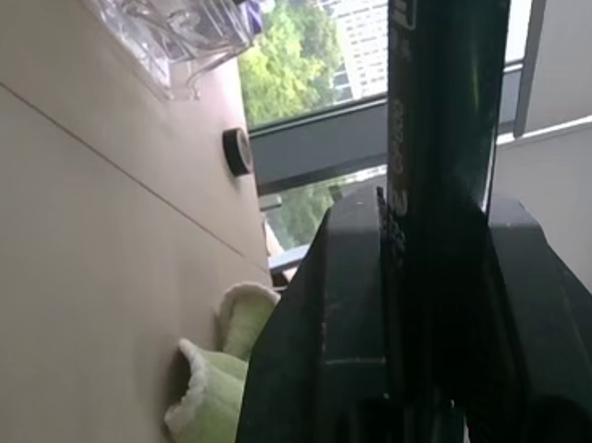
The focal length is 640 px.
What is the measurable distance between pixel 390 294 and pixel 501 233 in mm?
16

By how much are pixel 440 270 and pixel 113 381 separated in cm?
26.1

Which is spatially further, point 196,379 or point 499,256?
point 196,379

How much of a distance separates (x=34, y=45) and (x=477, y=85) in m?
0.287

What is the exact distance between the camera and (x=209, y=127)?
0.561 meters

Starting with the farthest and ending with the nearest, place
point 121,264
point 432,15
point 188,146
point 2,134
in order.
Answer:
point 188,146
point 121,264
point 2,134
point 432,15

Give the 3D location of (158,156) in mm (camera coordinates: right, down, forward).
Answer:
(-89, -42, 425)

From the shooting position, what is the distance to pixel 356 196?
0.090 m

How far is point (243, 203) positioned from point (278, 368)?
0.561 m

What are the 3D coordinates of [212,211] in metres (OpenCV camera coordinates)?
(-0.064, -0.008, 0.513)

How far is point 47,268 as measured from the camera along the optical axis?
0.276 metres

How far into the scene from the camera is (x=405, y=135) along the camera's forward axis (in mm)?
69

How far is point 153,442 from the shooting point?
0.329 meters

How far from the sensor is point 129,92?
0.404 metres

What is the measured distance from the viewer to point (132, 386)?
32.2cm

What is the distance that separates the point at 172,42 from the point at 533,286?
0.433 m

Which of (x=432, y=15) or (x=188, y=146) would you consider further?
(x=188, y=146)

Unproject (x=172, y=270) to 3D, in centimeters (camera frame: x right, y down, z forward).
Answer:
(-7.5, 3.0, 40.5)

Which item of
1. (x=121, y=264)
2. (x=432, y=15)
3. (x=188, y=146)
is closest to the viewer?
(x=432, y=15)

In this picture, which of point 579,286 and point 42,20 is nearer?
point 579,286

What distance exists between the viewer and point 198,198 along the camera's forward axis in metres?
0.485

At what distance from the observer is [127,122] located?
39.1 centimetres

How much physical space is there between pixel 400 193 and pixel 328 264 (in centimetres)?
1.2
